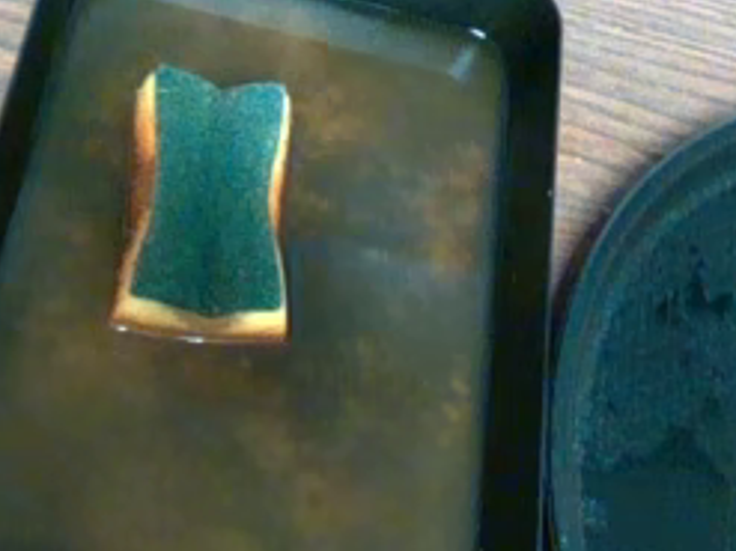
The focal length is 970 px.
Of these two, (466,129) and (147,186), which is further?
(466,129)

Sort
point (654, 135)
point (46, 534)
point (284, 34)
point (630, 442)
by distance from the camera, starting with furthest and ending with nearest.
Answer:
point (654, 135) → point (284, 34) → point (630, 442) → point (46, 534)

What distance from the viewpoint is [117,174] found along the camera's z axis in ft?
1.108

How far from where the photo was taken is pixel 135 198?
325mm

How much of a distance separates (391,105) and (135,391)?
0.505ft

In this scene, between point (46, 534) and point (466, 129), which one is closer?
point (46, 534)

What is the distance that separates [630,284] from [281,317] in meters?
0.144

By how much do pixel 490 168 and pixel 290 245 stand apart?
8.9cm

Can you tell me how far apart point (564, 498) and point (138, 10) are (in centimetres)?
23.6

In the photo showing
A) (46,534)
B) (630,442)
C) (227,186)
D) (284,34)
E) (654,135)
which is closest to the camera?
(46,534)

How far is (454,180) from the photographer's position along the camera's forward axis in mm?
378

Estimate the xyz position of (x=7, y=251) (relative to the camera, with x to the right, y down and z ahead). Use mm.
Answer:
(-121, -8, 313)

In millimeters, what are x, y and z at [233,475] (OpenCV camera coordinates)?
(-44, 64, 305)

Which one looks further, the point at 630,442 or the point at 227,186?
the point at 630,442

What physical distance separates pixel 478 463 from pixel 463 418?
0.016 metres

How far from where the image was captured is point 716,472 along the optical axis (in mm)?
359

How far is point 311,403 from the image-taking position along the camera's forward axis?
0.323 metres

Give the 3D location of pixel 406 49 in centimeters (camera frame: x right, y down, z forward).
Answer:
(1.3, -8.9, 39.7)

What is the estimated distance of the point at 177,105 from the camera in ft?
1.055

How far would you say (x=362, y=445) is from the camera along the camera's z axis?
0.322 m

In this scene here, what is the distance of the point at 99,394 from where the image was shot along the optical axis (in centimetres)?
30.2

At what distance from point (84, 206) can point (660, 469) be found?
0.727ft

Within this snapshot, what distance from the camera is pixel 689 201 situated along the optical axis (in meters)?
0.404
